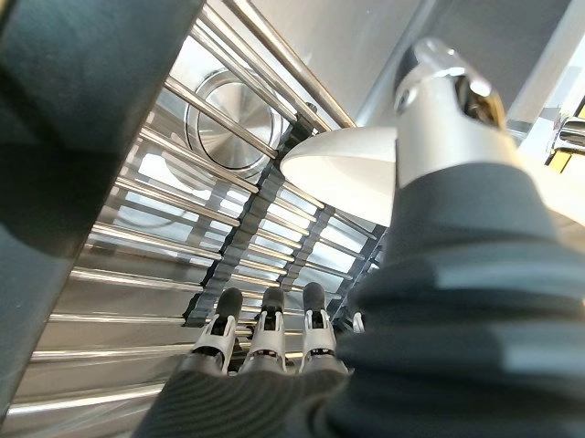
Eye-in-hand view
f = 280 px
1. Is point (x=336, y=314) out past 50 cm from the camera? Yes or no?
no
